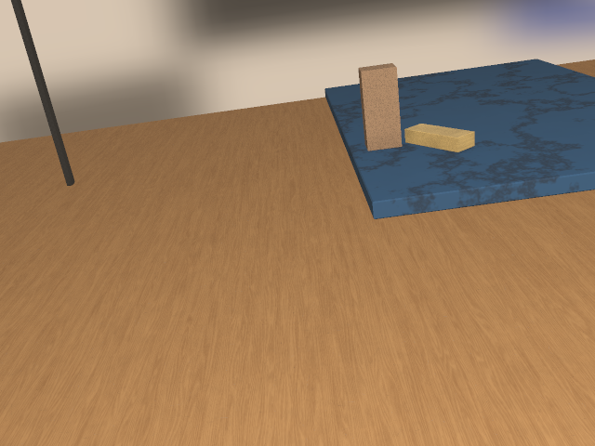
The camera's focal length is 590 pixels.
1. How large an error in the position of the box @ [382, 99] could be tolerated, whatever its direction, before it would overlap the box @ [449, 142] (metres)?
0.011
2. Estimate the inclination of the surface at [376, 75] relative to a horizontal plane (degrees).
90
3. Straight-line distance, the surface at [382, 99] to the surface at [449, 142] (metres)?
0.149
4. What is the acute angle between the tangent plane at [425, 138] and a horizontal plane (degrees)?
90
